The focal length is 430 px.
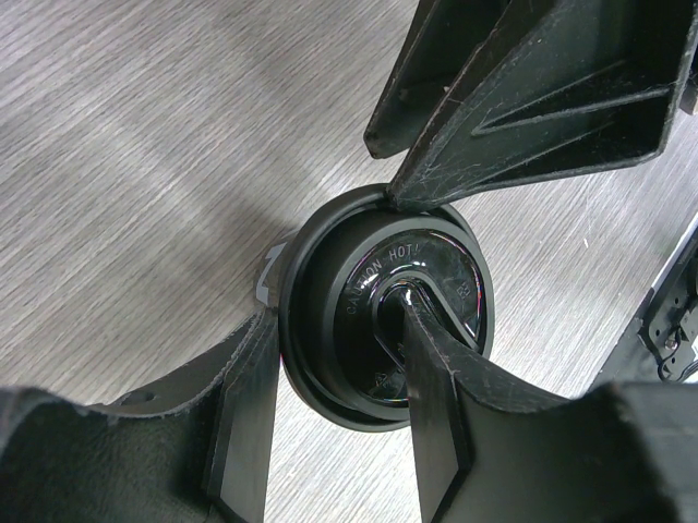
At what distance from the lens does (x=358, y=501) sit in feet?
0.868

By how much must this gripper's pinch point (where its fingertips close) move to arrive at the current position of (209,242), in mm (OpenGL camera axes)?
(-68, 29, -68)

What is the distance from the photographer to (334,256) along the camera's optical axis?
0.134m

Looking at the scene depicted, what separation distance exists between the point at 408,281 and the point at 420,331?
0.032m

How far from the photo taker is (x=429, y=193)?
13.9cm

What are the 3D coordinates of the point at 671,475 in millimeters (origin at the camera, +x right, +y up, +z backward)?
(24, -16, -31)

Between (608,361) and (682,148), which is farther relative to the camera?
(682,148)

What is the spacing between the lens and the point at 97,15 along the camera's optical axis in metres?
0.190

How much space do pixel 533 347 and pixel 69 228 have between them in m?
0.312

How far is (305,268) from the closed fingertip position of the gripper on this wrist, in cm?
2.3

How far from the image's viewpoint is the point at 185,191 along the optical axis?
0.691 ft

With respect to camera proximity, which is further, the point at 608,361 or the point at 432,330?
the point at 608,361

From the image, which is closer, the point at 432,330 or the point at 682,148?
the point at 432,330

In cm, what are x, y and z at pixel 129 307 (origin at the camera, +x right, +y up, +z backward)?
(-10.5, -2.1, -20.2)

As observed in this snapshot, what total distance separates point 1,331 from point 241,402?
0.510 feet

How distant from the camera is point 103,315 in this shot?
7.77 inches

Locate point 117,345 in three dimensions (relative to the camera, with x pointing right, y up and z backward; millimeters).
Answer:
(-110, -39, -201)

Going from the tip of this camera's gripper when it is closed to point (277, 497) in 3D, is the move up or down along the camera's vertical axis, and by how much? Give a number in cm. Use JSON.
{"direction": "down", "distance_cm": 11.4}

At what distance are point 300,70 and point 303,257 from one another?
0.142m

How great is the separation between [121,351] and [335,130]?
0.527 ft

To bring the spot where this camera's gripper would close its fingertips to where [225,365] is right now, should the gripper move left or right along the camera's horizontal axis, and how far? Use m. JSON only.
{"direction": "left", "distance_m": 0.023}

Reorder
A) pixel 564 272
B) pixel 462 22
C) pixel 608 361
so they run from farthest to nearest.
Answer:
1. pixel 608 361
2. pixel 564 272
3. pixel 462 22

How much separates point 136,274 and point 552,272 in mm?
290

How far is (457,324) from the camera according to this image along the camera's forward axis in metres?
0.152

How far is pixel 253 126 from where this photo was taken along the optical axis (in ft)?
0.735

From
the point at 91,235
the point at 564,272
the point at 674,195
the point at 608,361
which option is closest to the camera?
the point at 91,235

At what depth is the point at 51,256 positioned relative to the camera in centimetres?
18.7
